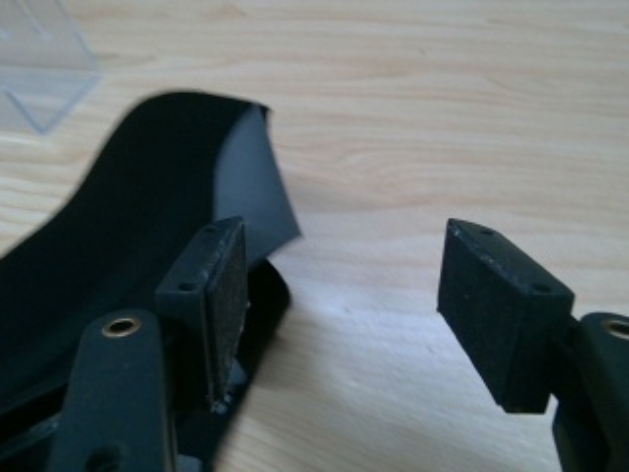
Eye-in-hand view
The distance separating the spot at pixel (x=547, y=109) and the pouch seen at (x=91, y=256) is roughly 24 cm.
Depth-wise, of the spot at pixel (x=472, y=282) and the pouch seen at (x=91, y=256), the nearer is the spot at pixel (x=472, y=282).
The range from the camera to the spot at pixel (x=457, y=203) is 19 cm.
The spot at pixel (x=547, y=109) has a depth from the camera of 22 cm.
